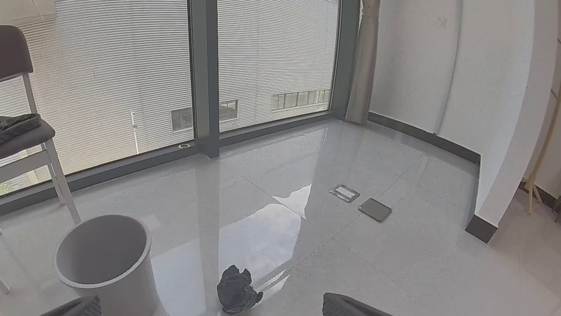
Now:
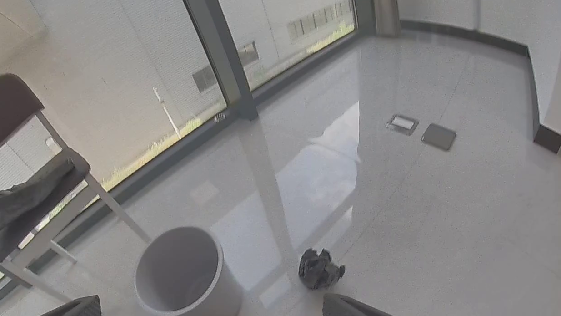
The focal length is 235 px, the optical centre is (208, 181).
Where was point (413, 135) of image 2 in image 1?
[351, 204]
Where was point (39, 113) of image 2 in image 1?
[25, 75]
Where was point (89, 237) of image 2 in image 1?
[22, 215]
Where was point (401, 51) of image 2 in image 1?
[362, 137]
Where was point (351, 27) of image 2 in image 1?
[324, 108]
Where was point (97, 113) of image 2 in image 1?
[76, 100]
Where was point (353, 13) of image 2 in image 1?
[330, 97]
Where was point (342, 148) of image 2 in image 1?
[286, 200]
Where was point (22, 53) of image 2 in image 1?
[34, 18]
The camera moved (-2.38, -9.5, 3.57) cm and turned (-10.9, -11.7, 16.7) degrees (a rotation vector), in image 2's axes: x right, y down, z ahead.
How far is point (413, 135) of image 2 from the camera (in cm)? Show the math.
Same point in image 1: (351, 204)
Lens distortion: too large to triangulate
Depth by eye ≈ 74.5 cm
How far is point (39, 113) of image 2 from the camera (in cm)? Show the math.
Same point in image 1: (25, 75)
Lens distortion: too large to triangulate
Depth by eye ≈ 74.3 cm
